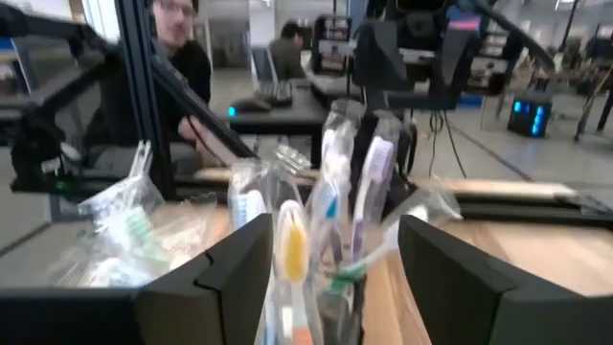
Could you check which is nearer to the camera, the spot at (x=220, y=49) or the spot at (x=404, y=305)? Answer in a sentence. Of the spot at (x=220, y=49) and the spot at (x=404, y=305), the shallower in depth is the spot at (x=404, y=305).
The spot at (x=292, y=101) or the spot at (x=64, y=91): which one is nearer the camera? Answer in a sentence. Weighing the spot at (x=292, y=101) against the spot at (x=64, y=91) for camera distance, the nearer is the spot at (x=64, y=91).
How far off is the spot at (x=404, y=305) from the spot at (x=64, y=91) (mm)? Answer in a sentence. The estimated distance from the spot at (x=404, y=305) to the spot at (x=64, y=91) is 690 millimeters.
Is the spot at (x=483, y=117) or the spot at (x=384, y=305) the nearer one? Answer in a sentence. Measured from the camera, the closer of the spot at (x=483, y=117) and the spot at (x=384, y=305) is the spot at (x=384, y=305).
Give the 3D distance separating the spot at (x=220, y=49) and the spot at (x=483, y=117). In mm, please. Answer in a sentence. The real-world distance between the spot at (x=220, y=49) and the spot at (x=483, y=117) is approximately 4096 millimeters.
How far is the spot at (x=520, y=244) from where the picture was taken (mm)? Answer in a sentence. The range from the camera to the spot at (x=520, y=244) is 437 millimeters.
